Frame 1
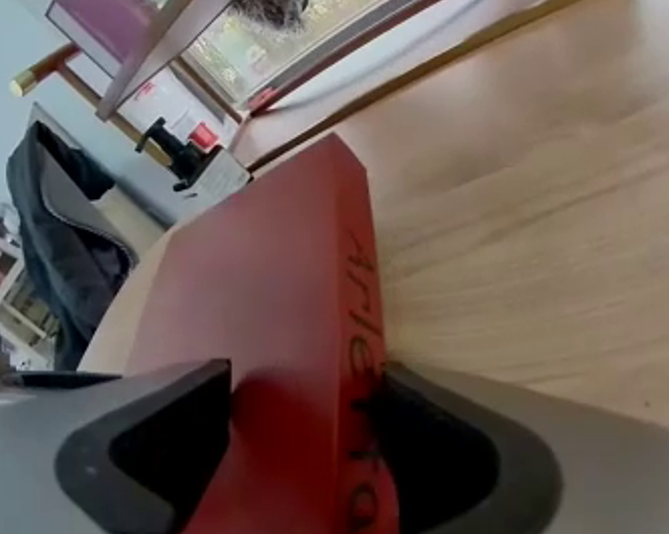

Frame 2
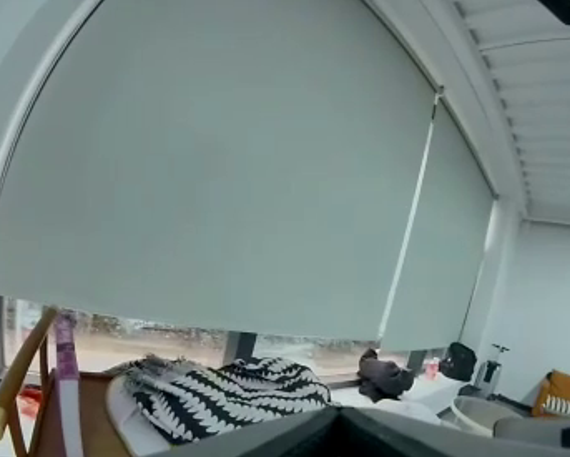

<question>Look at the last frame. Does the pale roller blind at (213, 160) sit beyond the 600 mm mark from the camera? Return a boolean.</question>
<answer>true</answer>
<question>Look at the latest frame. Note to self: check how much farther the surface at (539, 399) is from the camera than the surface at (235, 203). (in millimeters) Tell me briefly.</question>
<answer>Just about 561 mm.</answer>
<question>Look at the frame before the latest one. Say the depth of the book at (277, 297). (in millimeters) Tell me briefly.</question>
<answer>It's 113 mm away.</answer>
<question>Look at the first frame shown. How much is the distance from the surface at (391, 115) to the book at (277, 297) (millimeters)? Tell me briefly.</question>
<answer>About 222 mm, straight-line.</answer>
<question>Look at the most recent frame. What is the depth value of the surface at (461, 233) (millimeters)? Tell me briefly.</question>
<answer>Roughly 1915 mm.</answer>
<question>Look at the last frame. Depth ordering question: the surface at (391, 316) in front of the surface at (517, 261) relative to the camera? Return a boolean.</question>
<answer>true</answer>
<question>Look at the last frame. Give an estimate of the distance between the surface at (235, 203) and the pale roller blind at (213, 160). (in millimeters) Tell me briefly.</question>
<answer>My estimate is 159 mm.</answer>
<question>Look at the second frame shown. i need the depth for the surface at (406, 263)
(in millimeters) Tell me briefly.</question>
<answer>I'd estimate 1436 mm.</answer>
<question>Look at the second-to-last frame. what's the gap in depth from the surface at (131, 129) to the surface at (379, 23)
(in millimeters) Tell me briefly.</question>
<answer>Just about 60 mm.</answer>
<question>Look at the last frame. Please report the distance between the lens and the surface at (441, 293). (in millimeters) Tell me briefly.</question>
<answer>About 1768 mm from the camera.</answer>
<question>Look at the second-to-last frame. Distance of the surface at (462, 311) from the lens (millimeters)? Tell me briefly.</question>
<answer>132 mm from the camera.</answer>
